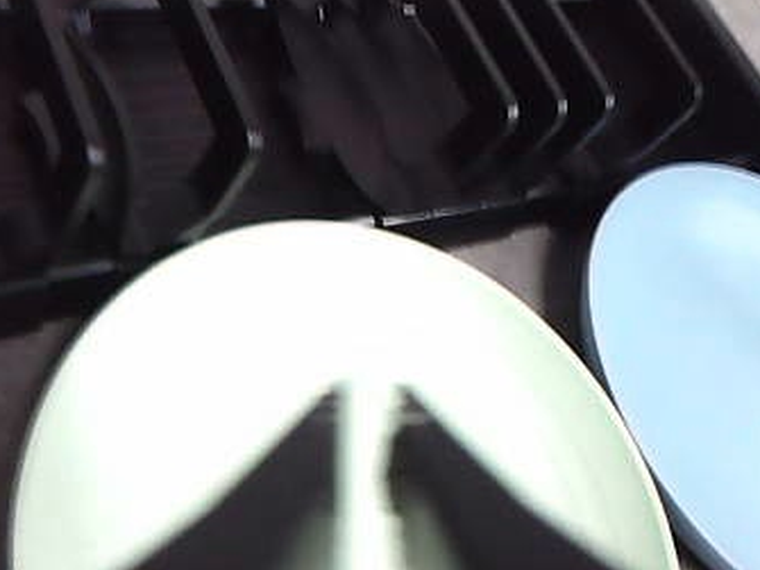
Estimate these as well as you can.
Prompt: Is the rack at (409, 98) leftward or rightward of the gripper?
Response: right

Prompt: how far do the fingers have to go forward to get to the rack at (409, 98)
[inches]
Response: 10.5 in

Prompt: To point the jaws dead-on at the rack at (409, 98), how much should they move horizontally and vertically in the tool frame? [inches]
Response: 0.5 in right / 0.9 in down

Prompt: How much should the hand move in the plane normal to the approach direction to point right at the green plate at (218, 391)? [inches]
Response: 1.9 in left / 3.7 in down

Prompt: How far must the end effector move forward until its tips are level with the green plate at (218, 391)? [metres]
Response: 0.174 m

